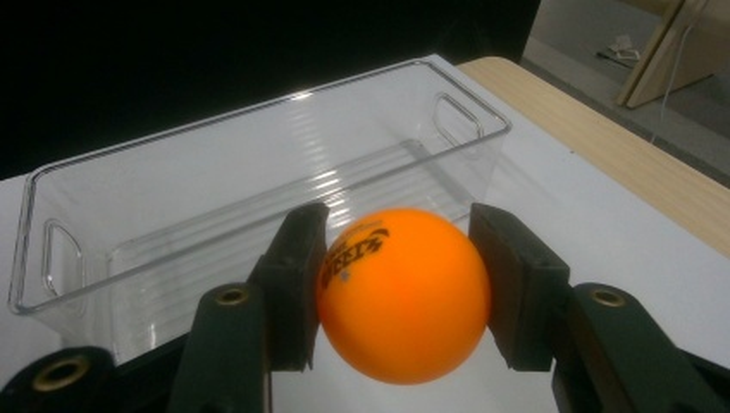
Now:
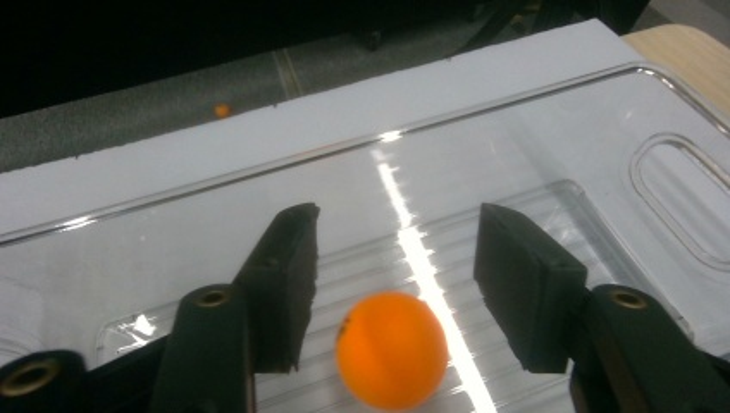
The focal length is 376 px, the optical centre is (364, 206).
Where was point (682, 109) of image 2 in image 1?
[442, 80]
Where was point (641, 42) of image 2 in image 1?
[471, 68]
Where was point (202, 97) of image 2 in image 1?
hidden
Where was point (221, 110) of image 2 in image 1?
hidden
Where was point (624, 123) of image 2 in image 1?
[424, 94]
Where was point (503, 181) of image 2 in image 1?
[374, 144]
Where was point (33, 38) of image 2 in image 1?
out of view
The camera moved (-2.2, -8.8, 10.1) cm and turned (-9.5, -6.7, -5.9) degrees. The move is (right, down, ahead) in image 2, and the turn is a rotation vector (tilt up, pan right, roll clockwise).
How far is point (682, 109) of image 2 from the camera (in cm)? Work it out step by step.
In image 1: (442, 80)
Lens distortion: small
Without the rotation = (442, 80) rotated by (9.5, 6.7, 5.9) degrees = (515, 12)
Parallax in x = 515 - 682 = -167 px
Pixels from centre = 515 - 364 = 151 px
Depth = (focal length · move right - pixels from centre · move ahead) / parallax = (376 · (-2.2) - 151 · 10.1) / (-167) = (-827.2 - 1525.1) / (-167) = -2352.3 / (-167) = 14.1 cm
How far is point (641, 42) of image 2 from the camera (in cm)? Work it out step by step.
In image 1: (471, 68)
Lens distortion: small
Without the rotation = (471, 68) rotated by (9.5, 6.7, 5.9) degrees = (550, 0)
Parallax in x = 550 - 641 = -91 px
Pixels from centre = 550 - 364 = 186 px
Depth = (focal length · move right - pixels from centre · move ahead) / parallax = (376 · (-2.2) - 186 · 10.1) / (-91) = (-827.2 - 1878.6) / (-91) = -2705.8 / (-91) = 29.7 cm
